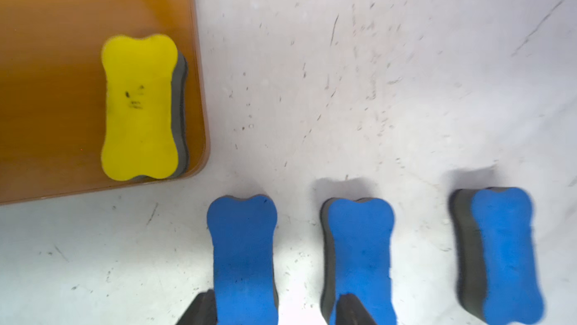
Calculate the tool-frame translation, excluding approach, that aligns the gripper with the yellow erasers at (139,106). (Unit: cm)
Left: 7 centimeters, up: 4 centimeters
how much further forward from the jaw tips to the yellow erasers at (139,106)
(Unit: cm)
~7 centimeters
